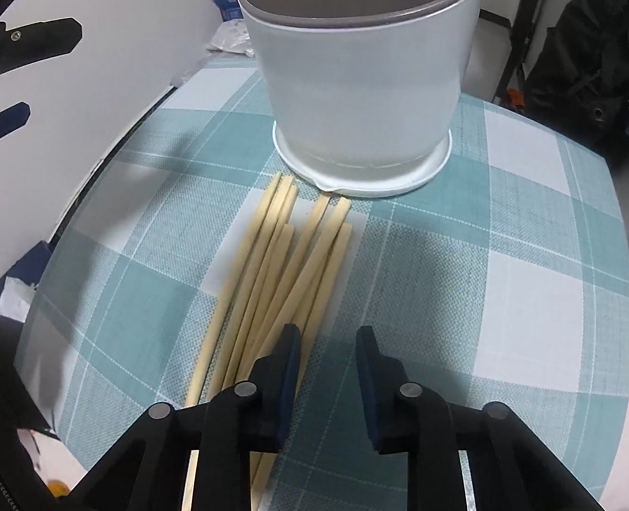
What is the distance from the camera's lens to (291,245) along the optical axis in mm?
152

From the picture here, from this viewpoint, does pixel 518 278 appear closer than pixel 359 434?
No

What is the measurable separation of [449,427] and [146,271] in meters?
0.17

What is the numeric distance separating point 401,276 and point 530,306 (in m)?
0.08

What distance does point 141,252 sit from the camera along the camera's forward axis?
160 millimetres

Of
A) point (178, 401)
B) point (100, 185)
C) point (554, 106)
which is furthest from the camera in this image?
point (554, 106)

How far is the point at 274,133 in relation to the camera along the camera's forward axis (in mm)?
172

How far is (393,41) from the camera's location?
7.3 centimetres

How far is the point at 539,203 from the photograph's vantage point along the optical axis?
150 millimetres

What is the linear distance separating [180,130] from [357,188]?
16.3 cm

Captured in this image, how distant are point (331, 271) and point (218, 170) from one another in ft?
0.35

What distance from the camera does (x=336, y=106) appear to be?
0.11 m

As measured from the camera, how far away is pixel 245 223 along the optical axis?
16.1 cm

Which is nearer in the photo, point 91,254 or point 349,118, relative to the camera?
point 349,118

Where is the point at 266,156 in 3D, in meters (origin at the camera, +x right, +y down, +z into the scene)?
(-0.032, -0.067, 0.183)

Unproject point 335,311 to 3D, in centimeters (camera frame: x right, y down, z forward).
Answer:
(1.0, 2.7, 13.5)

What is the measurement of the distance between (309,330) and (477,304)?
0.09m

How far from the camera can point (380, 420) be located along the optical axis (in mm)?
67

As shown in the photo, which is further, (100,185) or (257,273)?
(100,185)

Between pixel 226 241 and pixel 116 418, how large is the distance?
12.7 cm

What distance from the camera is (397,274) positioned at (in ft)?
0.46

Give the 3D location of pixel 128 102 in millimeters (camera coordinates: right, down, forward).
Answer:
(-659, -535, 748)

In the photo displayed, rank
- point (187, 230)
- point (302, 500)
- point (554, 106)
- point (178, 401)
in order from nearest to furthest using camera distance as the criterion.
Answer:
1. point (302, 500)
2. point (178, 401)
3. point (187, 230)
4. point (554, 106)
